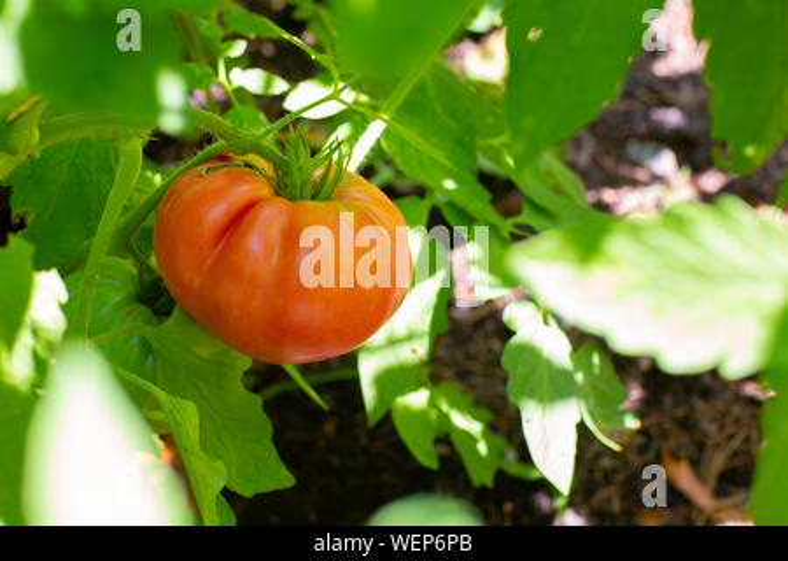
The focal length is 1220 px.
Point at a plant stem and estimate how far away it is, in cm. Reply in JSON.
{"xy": [107, 227], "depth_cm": 39.9}
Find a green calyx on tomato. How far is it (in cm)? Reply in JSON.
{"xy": [296, 170], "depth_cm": 44.1}
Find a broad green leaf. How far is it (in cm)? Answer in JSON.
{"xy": [407, 323], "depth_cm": 51.8}
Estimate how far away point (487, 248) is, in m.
0.52
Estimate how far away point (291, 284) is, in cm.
42.3
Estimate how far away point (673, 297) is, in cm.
27.7
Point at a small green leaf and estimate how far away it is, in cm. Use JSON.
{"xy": [543, 390], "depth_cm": 51.1}
